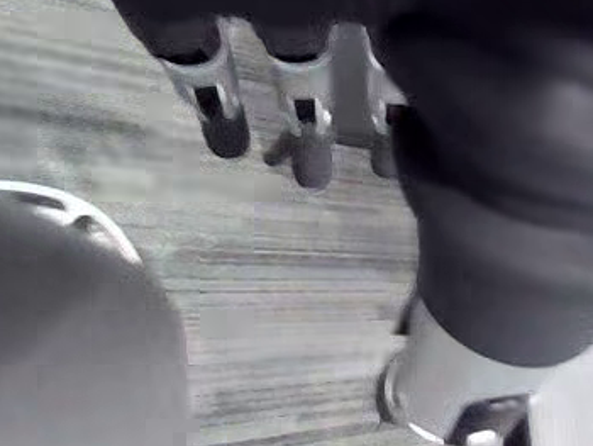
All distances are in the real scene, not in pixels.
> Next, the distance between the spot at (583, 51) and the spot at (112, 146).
56.3 centimetres.
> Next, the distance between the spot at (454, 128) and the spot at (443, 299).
3.1 centimetres.
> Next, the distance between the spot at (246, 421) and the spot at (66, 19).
45.8 centimetres.
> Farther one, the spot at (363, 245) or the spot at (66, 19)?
The spot at (363, 245).
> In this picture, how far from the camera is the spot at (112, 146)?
56.7 centimetres.
